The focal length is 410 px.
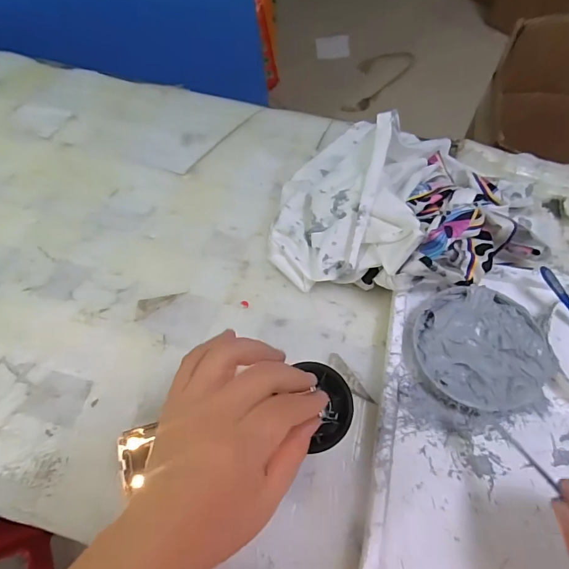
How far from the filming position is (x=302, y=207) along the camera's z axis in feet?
1.262

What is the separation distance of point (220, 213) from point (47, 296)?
0.571ft

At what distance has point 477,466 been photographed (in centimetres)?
29.3

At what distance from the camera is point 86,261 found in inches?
15.16

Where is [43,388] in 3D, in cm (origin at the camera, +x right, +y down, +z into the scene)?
(-19.7, 8.5, 33.6)

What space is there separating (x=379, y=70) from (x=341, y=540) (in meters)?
1.615

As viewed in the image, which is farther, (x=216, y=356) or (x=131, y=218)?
(x=131, y=218)

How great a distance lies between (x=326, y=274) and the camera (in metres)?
0.353

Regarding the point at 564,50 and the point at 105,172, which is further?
the point at 564,50

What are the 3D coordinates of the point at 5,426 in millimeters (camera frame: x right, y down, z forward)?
(-218, 111, 321)

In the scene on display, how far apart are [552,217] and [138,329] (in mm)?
405

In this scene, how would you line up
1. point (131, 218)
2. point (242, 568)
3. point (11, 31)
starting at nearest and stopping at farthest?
point (242, 568)
point (131, 218)
point (11, 31)

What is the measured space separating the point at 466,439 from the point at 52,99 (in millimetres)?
549

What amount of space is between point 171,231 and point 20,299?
0.146 meters

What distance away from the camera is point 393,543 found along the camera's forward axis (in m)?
0.272

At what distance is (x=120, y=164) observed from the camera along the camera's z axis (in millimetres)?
432

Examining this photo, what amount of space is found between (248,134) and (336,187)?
5.57 inches

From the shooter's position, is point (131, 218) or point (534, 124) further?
point (534, 124)

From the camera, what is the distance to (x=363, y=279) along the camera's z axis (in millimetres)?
357

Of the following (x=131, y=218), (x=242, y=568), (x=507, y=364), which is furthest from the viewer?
(x=131, y=218)

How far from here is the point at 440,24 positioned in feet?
5.288

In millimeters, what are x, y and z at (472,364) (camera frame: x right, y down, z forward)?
(145, 62, 317)

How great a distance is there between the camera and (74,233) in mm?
393
